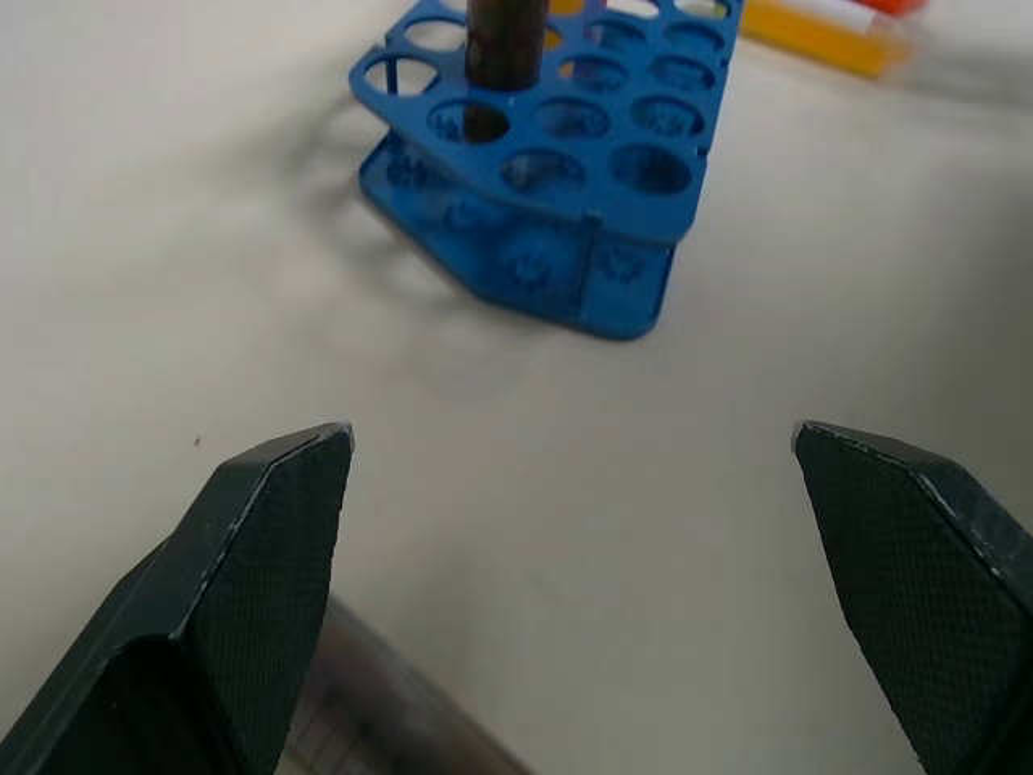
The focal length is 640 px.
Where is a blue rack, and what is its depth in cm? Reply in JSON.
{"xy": [557, 218], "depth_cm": 19.1}
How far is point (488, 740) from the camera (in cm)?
14.3
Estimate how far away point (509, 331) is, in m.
0.218
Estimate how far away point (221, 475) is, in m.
0.073
